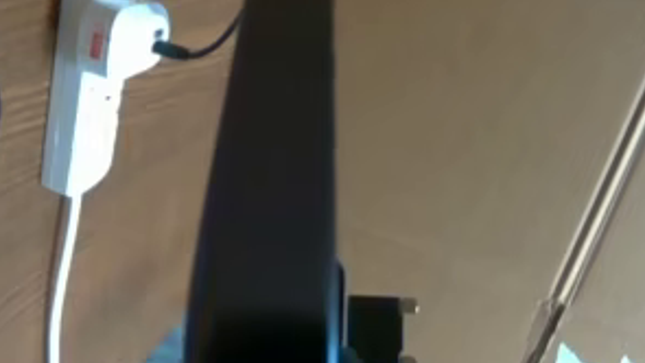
farther from camera: point (49, 110) than point (401, 211)? -> no
Find out if point (449, 160) is farther than 60 centimetres from the camera -> yes
So how far away from us is point (171, 195) in this picture? A rough figure will do. -> Point (171, 195) is at a depth of 76 centimetres.
nearer the camera? point (202, 123) or point (136, 27) -> Comparing how far point (202, 123) and point (136, 27) are from the camera, the nearer is point (136, 27).
Depth estimate for point (639, 248), please. A rough figure will do. -> The photo places point (639, 248) at a depth of 81 centimetres.
Report the point-to-point distance between point (136, 27) and point (171, 195). A rough figure will do. -> Between point (136, 27) and point (171, 195), the distance is 34 centimetres.
